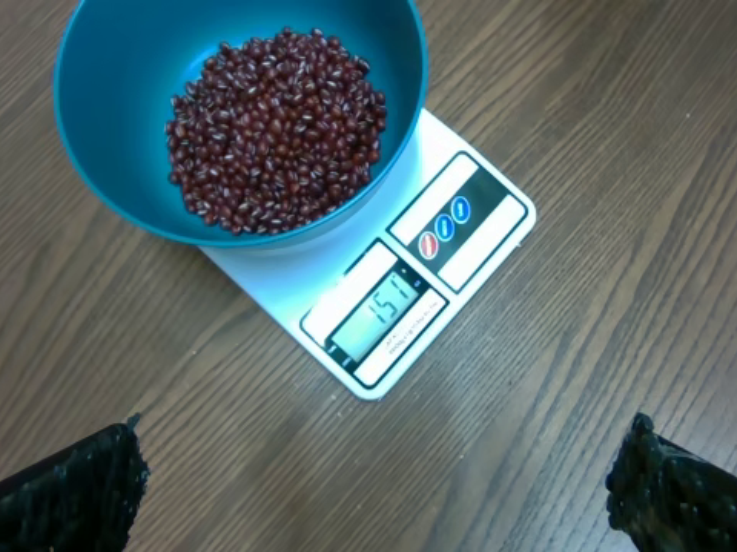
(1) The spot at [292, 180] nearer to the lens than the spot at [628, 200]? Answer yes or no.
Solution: Yes.
